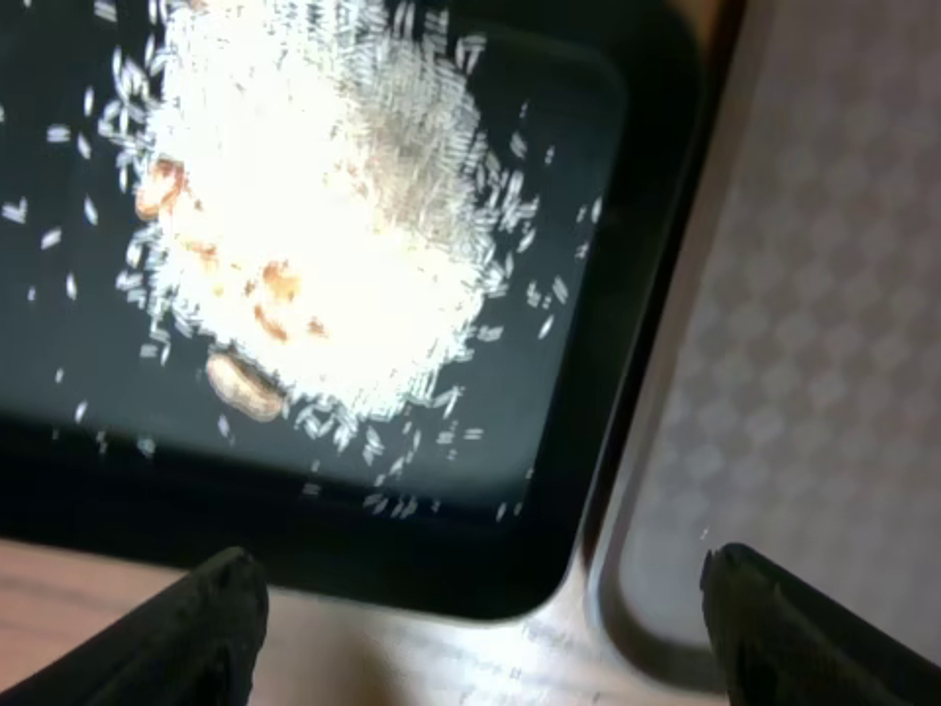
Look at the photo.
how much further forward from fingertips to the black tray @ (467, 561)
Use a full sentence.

In the gripper's forward direction, the gap from the tips to the black tray @ (467, 561) measures 9.8 centimetres.

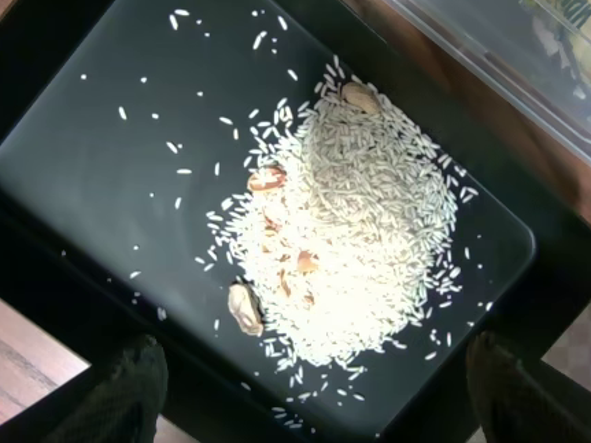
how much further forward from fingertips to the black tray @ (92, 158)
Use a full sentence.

In the gripper's forward direction, the gap from the tips to the black tray @ (92, 158) measures 13.5 centimetres.

